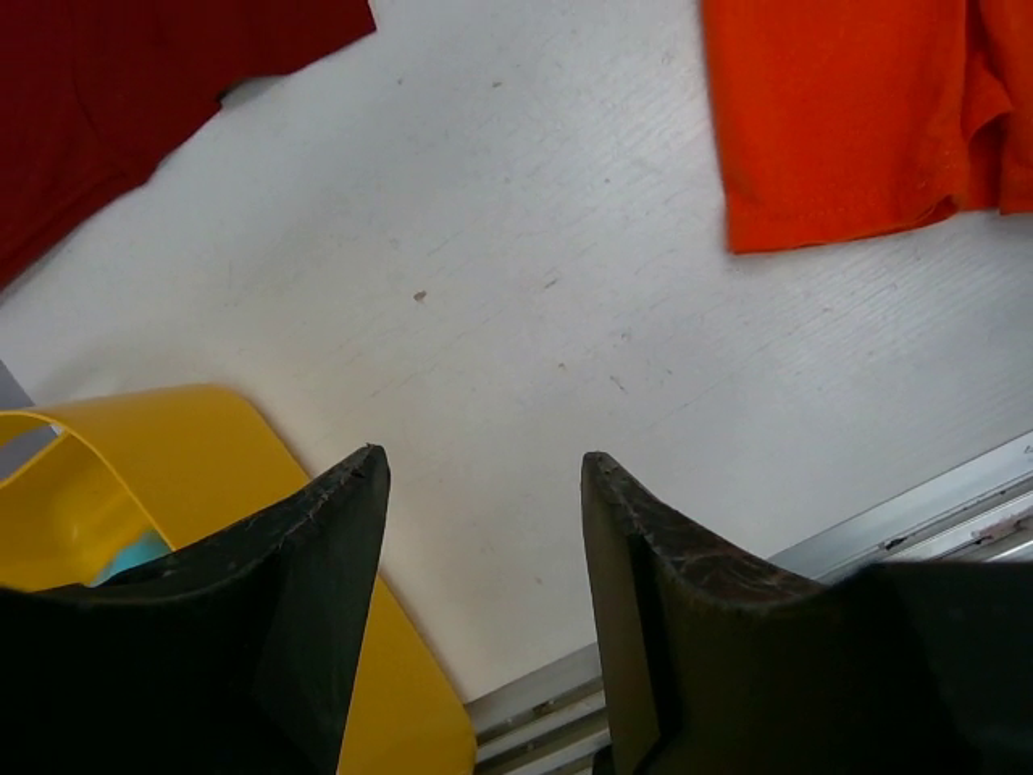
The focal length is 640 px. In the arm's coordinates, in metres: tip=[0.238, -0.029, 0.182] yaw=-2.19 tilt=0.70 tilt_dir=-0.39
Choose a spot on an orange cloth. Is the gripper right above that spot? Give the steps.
Orange cloth: at (874, 117)
Going straight down, the gripper lands at: (564, 358)
Error right in the picture ≈ 0.127 m
Error up in the picture ≈ 0.106 m
Picture right, in the arm's axes = (cos(yaw), sin(yaw)) = (cos(-2.19), sin(-2.19)) = (-0.580, -0.814)
Picture up, in the arm's axes = (-sin(yaw), cos(yaw)) = (0.814, -0.580)
Move = error right × picture right + error up × picture up = 0.127 × (-0.580, -0.814) + 0.106 × (0.814, -0.580) = (0.013, -0.165) m
New position = tip + move = (0.238, -0.029) + (0.013, -0.165) = (0.251, -0.194) m
Length of the move = √(0.013² + (-0.165)²) = 0.166 m
Lined up (within 0.02 m)? 0.166 ≥ 0.02, so no
